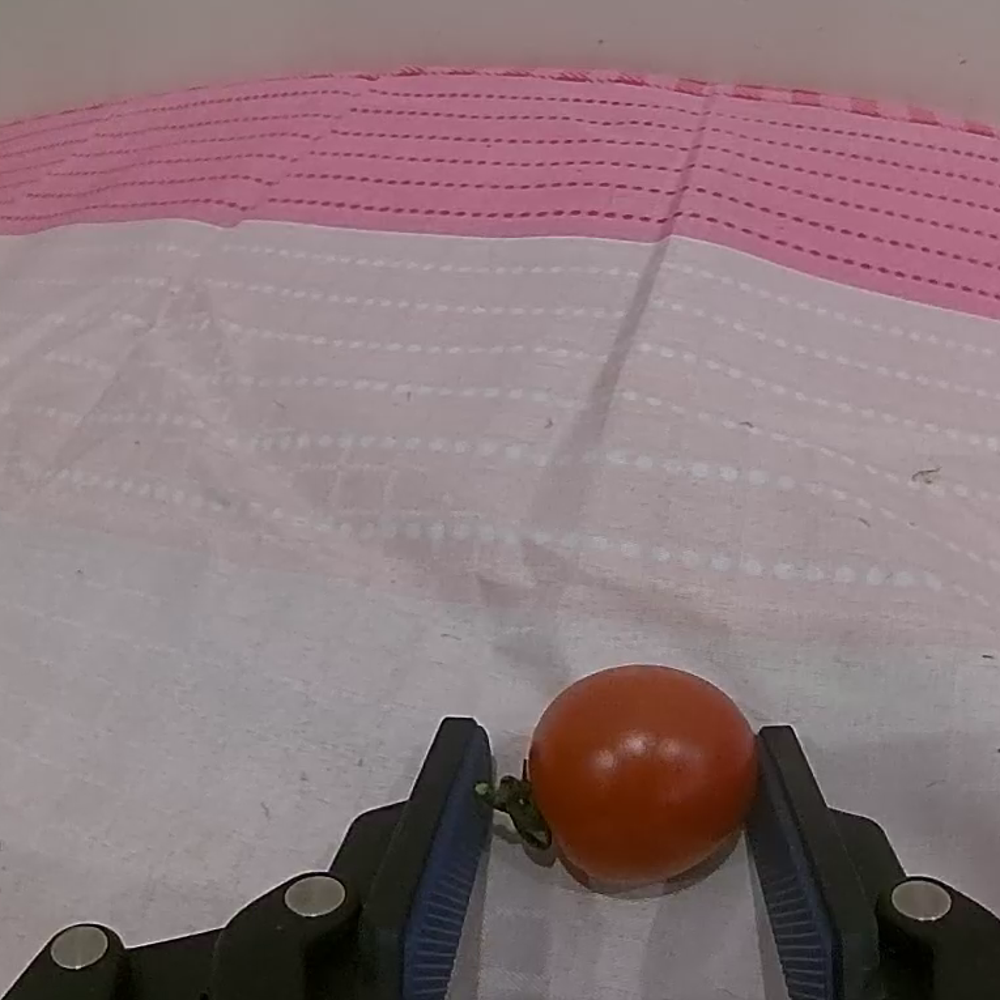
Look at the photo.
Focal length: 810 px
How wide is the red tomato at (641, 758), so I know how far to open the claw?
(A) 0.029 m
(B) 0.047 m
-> A
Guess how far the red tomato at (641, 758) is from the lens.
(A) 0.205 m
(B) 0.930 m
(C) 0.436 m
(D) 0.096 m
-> D
